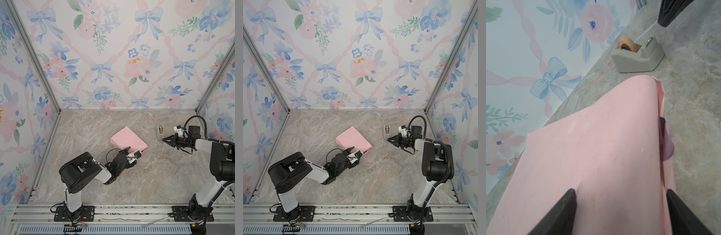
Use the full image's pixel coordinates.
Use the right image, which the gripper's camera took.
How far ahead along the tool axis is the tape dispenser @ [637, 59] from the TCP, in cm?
23.4 cm
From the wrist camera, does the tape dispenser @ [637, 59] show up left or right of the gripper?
Right
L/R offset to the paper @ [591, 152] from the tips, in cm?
2.5 cm left
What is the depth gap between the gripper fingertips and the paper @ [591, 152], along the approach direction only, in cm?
3.0 cm
